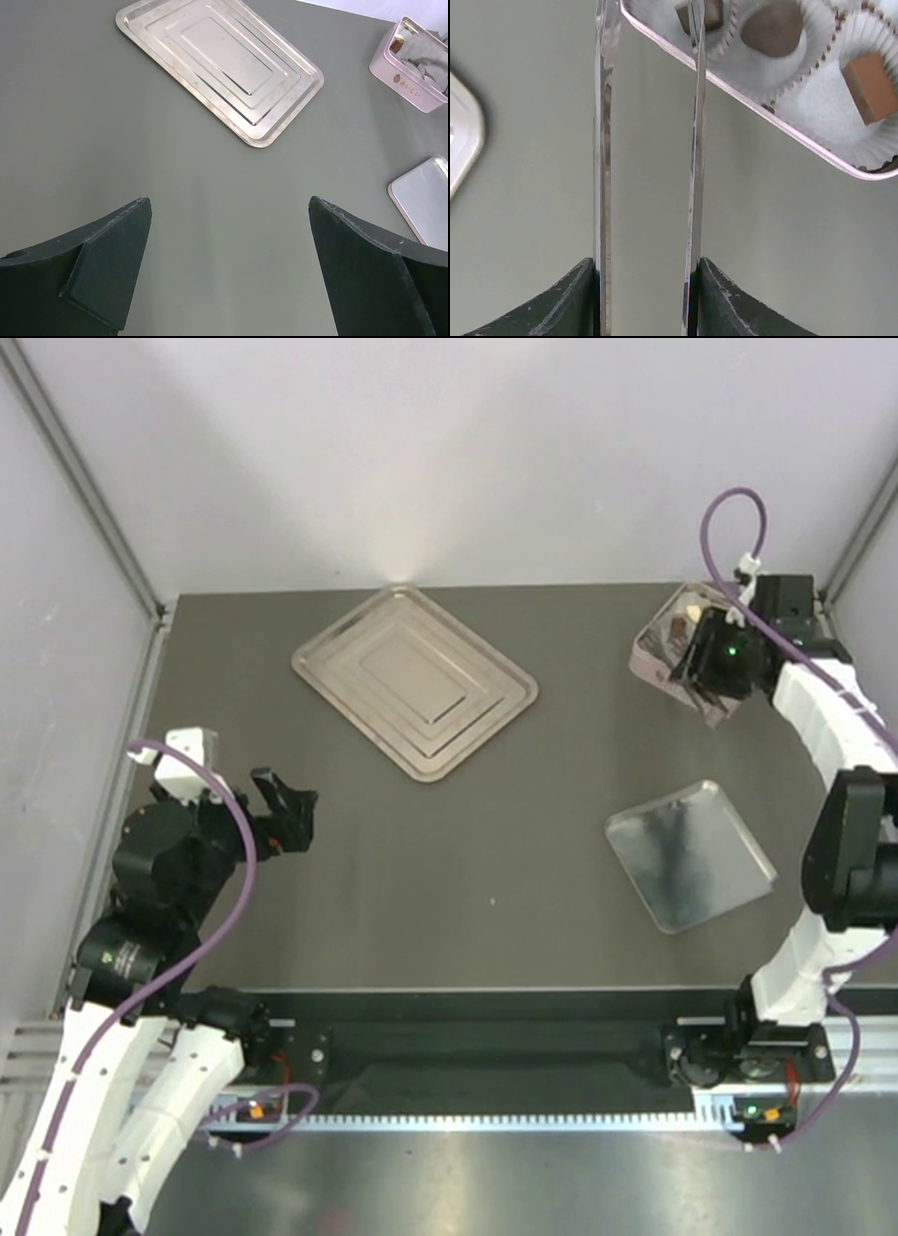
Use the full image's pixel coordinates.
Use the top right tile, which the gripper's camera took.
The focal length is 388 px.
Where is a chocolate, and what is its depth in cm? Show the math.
Position in the image: (870, 86)
Opposite edges: (858, 57), (884, 117)
Apparent span = sqrt((884 - 858)^2 + (117 - 57)^2) = 65 px
True span: about 3.5 cm
Depth = focal length * true span / apparent span = 388 * 3.5 / 65 = 20.9 cm
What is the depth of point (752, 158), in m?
0.256
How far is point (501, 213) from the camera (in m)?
0.334
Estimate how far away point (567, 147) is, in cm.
30.4
